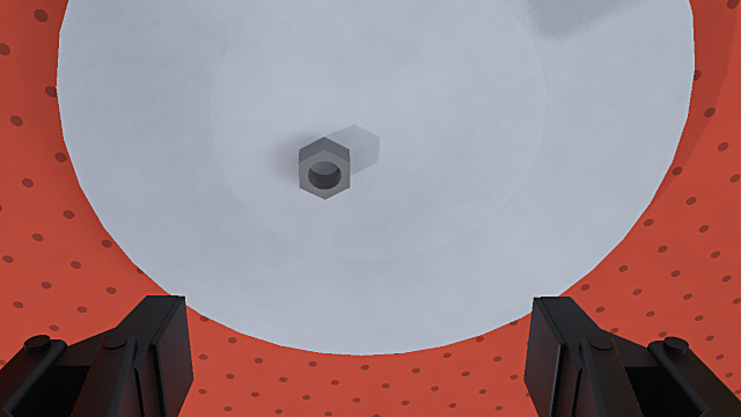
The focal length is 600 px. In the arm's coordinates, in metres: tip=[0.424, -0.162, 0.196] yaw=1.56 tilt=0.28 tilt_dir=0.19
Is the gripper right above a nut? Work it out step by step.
Nut: at (318, 181)
Going straight down, the gripper lands at: (346, 137)
Error right in the image ≈ -0.012 m
Error up in the image ≈ -0.016 m
Image right, in the arm's axes = (cos(yaw), sin(yaw)) = (cos(1.56), sin(1.56)) = (0.011, 1.000)
Image up, in the arm's axes = (-sin(yaw), cos(yaw)) = (-1.000, 0.011)
Move = error right · image right + error up · image up = -0.012 · (0.011, 1.000) + (-0.016) · (-1.000, 0.011) = (0.016, -0.012) m
Goal = tip + move = (0.424, -0.162) + (0.016, -0.012) = (0.440, -0.174) m
Distance to move = √(0.016² + (-0.012)²) = 0.02000 m
Lined up (within 0.02 m)? 0.02000 ≥ 0.02, so no
